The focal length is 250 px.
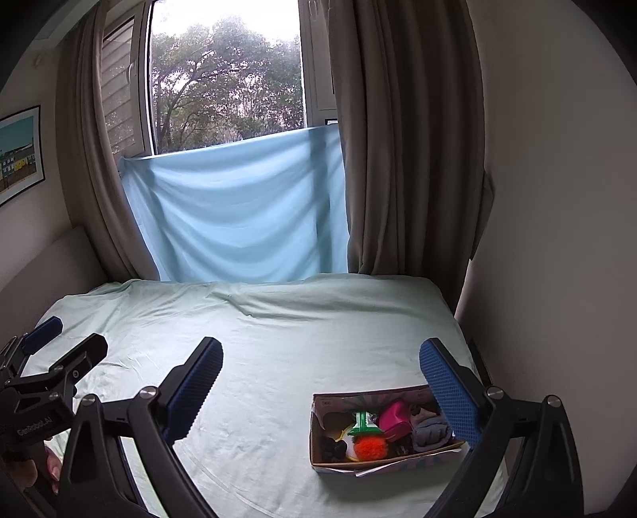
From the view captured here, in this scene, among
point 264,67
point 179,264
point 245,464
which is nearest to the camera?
point 245,464

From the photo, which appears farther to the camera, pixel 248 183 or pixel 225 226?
pixel 225 226

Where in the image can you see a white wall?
(557, 238)

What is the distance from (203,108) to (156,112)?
0.308 meters

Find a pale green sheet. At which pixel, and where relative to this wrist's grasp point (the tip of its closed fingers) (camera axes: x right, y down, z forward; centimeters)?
(258, 339), offset (-19.8, 17.8, 62.7)

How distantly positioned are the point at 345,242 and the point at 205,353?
1.110 metres

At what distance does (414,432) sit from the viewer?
0.402 meters

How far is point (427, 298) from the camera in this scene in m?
0.807

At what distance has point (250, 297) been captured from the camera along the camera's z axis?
35.24 inches

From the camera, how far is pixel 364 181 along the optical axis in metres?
0.799

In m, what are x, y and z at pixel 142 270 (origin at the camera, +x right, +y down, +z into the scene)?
(-1.012, -0.012, 1.130)

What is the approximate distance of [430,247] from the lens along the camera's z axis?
3.209 ft

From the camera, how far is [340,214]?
1100 mm

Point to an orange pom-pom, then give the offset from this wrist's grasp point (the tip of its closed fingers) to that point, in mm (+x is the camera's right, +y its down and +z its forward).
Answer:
[370, 446], offset (98, 303, 254)

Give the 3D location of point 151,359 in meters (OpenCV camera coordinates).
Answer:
(-0.593, 0.303, 0.672)

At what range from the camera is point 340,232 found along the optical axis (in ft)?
3.766

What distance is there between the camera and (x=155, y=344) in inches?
28.90

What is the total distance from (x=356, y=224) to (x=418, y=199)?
0.867 feet

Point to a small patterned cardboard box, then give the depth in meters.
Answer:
(319, 434), 0.413 meters

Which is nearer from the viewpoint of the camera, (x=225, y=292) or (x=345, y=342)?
(x=345, y=342)

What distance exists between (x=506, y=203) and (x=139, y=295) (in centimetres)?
160.9
